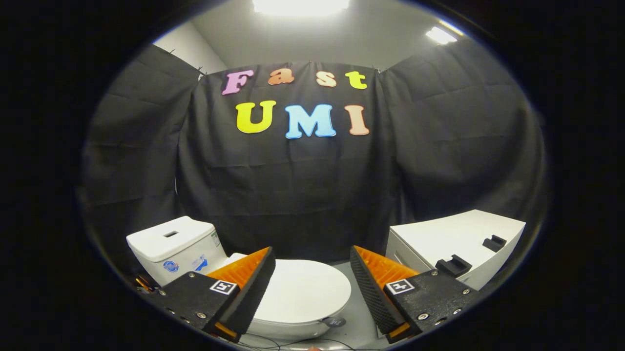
Is the closed toilet lid seen at column 302, row 292 less than 26 inches out from the lens? (yes/no) -> Yes
Tell me the distance from the viewpoint to the point at column 304, row 215. -> Estimated at 43.5 inches.
I'd like the distance from the camera to the point at column 393, row 142. -> Roughly 46.0 inches.
